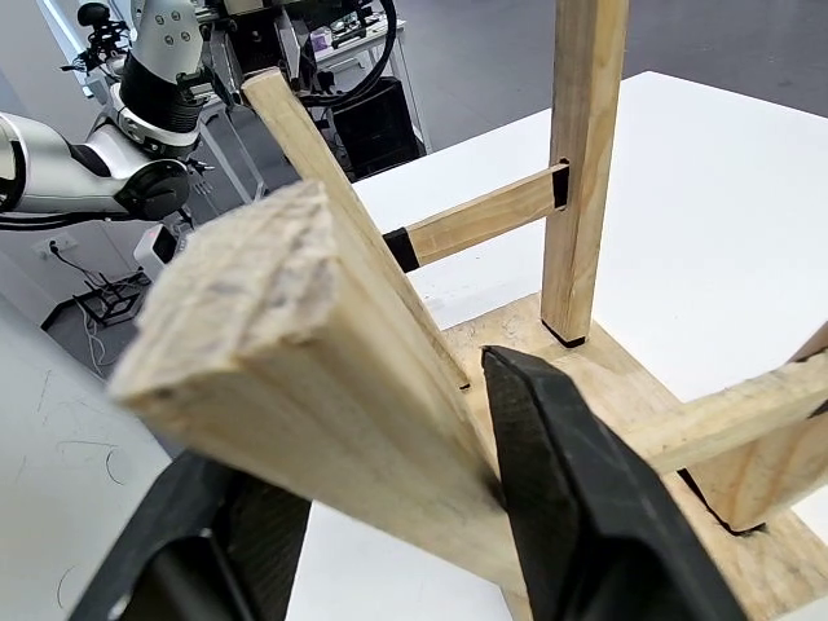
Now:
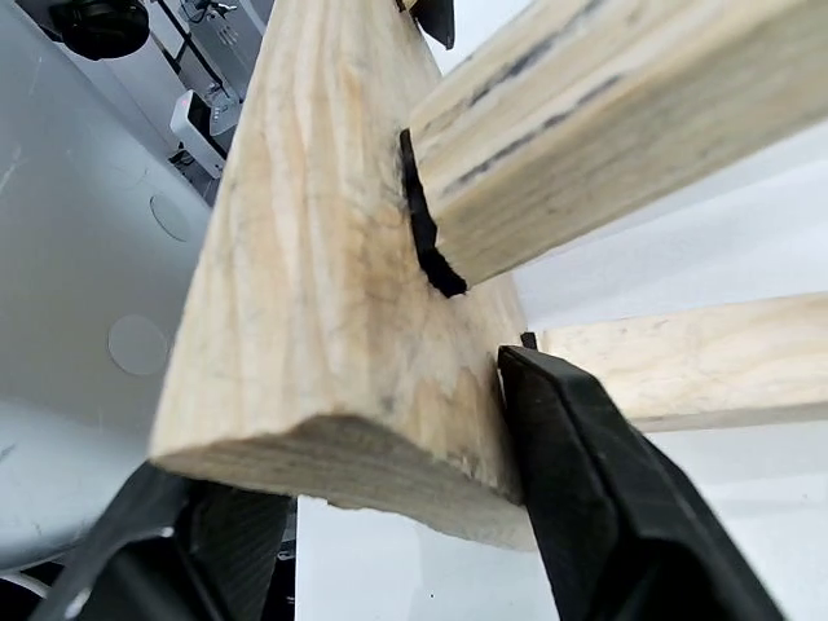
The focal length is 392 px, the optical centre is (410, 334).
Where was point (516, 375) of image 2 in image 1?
on the gripper
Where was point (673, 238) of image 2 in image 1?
hidden
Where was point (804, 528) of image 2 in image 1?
out of view
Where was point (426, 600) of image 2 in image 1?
out of view
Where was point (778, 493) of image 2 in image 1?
out of view
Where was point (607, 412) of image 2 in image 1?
on the gripper
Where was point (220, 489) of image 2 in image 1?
on the gripper
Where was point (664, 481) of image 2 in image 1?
on the gripper
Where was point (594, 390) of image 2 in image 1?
on the gripper
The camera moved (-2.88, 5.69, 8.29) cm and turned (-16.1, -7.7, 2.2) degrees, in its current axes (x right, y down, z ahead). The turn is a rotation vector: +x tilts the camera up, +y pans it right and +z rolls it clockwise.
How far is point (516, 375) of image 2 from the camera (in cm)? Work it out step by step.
Match in image 1: it moves with the camera, so can't triangulate
Depth ≈ 8.0 cm
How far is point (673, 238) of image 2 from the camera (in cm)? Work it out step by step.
Match in image 1: hidden, so can't triangulate
Depth ≈ 18.5 cm
